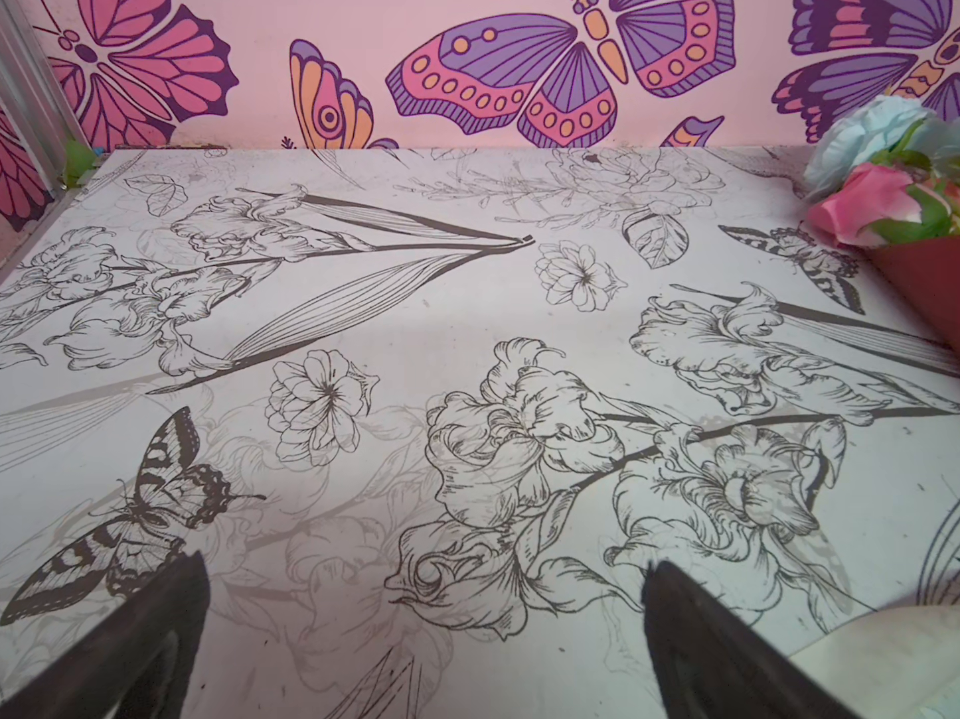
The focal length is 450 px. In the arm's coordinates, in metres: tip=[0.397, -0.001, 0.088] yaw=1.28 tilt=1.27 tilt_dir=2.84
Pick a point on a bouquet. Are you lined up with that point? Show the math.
Bouquet: at (909, 176)
Spot straight below the gripper: (414, 678)
Offset right in the image ~ 0.309 m
Offset up in the image ~ 0.226 m
Image right, in the arm's axes = (cos(yaw), sin(yaw)) = (cos(1.28), sin(1.28)) = (0.287, 0.958)
Image up, in the arm's axes = (-sin(yaw), cos(yaw)) = (-0.958, 0.287)
Move = offset right * image right + offset up * image up = 0.309 * (0.287, 0.958) + 0.226 * (-0.958, 0.287) = (-0.128, 0.361) m
Target = tip + move = (0.397, -0.001) + (-0.128, 0.361) = (0.269, 0.360) m
Length of the move = sqrt((-0.128)**2 + 0.361**2) = 0.383 m
Lined up (within 0.02 m)? 0.383 >= 0.02, so no
